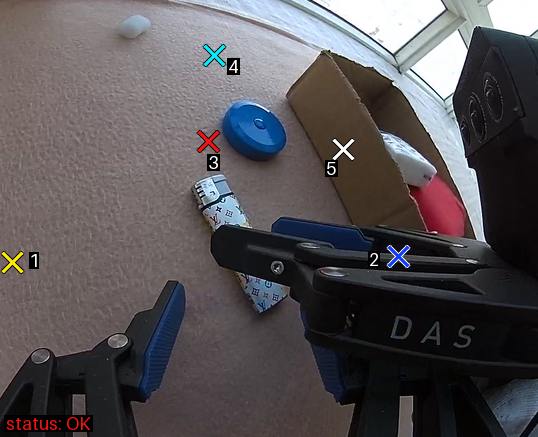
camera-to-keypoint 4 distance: 8.9 inches
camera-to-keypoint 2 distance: 3.2 inches
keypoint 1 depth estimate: 3.3 inches
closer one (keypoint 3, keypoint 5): keypoint 3
